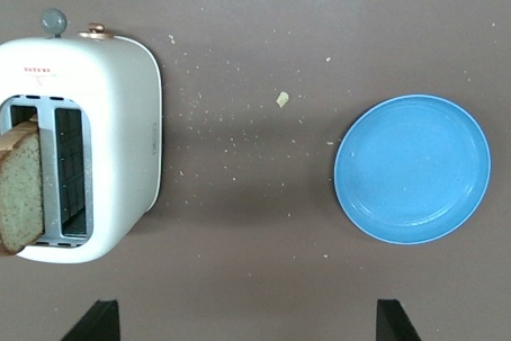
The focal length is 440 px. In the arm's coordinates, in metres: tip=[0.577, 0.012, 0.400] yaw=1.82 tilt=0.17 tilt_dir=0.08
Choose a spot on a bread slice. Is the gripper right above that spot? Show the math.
Bread slice: at (5, 179)
Going straight down, the gripper lands at: (278, 110)
Offset right in the picture ≈ -0.224 m
Offset up in the picture ≈ -0.015 m
Picture right, in the arm's axes = (cos(yaw), sin(yaw)) = (cos(1.82), sin(1.82)) = (-0.247, 0.969)
Picture up, in the arm's axes = (-sin(yaw), cos(yaw)) = (-0.969, -0.247)
Move = offset right * picture right + offset up * picture up = -0.224 * (-0.247, 0.969) + (-0.015) * (-0.969, -0.247) = (0.070, -0.213) m
Goal = tip + move = (0.577, 0.012) + (0.070, -0.213) = (0.647, -0.201) m
Distance to move = sqrt(0.070^2 + (-0.213)^2) = 0.224 m
Lined up (within 0.02 m)? 0.224 >= 0.02, so no
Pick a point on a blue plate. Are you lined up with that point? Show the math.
Blue plate: at (412, 170)
Going straight down, the gripper lands at: (278, 110)
Offset right in the picture ≈ 0.174 m
Offset up in the picture ≈ -0.079 m
Picture right, in the arm's axes = (cos(yaw), sin(yaw)) = (cos(1.82), sin(1.82)) = (-0.247, 0.969)
Picture up, in the arm's axes = (-sin(yaw), cos(yaw)) = (-0.969, -0.247)
Move = offset right * picture right + offset up * picture up = 0.174 * (-0.247, 0.969) + (-0.079) * (-0.969, -0.247) = (0.034, 0.188) m
Goal = tip + move = (0.577, 0.012) + (0.034, 0.188) = (0.611, 0.200) m
Distance to move = sqrt(0.034^2 + 0.188^2) = 0.191 m
Lined up (within 0.02 m)? 0.191 >= 0.02, so no
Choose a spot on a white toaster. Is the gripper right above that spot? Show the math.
White toaster: at (89, 86)
Going straight down, the gripper lands at: (278, 110)
Offset right in the picture ≈ -0.165 m
Offset up in the picture ≈ 0.056 m
Picture right, in the arm's axes = (cos(yaw), sin(yaw)) = (cos(1.82), sin(1.82)) = (-0.247, 0.969)
Picture up, in the arm's axes = (-sin(yaw), cos(yaw)) = (-0.969, -0.247)
Move = offset right * picture right + offset up * picture up = -0.165 * (-0.247, 0.969) + 0.056 * (-0.969, -0.247) = (-0.014, -0.174) m
Goal = tip + move = (0.577, 0.012) + (-0.014, -0.174) = (0.563, -0.162) m
Distance to move = sqrt((-0.014)^2 + (-0.174)^2) = 0.175 m
Lined up (within 0.02 m)? 0.175 >= 0.02, so no
